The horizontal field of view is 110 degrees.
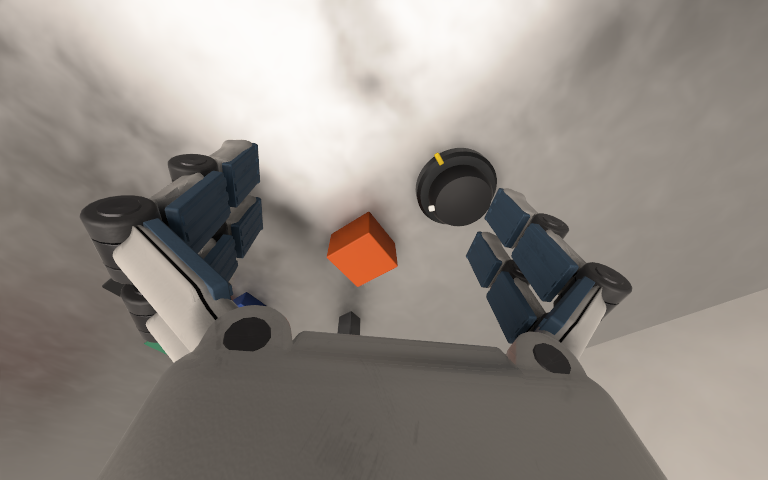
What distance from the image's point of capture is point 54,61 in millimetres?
270

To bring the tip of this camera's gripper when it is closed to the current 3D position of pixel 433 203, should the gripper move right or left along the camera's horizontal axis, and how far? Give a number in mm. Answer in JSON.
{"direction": "right", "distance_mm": 64}

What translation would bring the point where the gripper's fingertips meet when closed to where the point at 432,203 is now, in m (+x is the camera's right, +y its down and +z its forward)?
(0.063, -0.027, 0.187)

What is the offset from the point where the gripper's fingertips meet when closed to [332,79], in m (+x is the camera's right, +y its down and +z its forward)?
(-0.051, -0.152, 0.141)

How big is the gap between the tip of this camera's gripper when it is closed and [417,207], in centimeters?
24.4

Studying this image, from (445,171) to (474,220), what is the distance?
0.073 m

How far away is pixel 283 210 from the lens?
37.8 centimetres

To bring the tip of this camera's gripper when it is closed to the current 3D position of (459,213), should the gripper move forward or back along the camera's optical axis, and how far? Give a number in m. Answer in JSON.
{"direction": "forward", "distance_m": 0.186}

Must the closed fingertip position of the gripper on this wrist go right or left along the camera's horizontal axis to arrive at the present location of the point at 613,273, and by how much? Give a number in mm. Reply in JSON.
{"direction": "right", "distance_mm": 82}

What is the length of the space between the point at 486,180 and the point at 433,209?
69 mm

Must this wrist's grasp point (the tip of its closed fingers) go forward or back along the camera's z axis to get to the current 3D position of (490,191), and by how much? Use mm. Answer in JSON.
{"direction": "forward", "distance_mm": 175}

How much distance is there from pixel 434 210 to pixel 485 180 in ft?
0.222

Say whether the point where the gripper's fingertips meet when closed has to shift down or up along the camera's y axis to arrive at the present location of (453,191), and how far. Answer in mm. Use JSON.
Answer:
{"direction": "up", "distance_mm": 39}

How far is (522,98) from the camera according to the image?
30.7 cm

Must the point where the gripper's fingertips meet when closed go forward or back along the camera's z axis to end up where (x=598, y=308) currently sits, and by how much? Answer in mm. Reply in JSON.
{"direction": "back", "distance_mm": 63}

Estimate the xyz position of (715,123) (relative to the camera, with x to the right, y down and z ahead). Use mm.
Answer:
(404, -142, 333)

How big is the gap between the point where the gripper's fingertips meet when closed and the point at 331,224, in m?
0.258

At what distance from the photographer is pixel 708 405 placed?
31.48 inches

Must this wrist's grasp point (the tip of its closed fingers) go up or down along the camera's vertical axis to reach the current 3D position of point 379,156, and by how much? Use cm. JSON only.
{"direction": "up", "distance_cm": 8.6}

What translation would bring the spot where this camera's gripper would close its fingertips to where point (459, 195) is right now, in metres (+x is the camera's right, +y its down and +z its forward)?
(0.092, -0.035, 0.172)
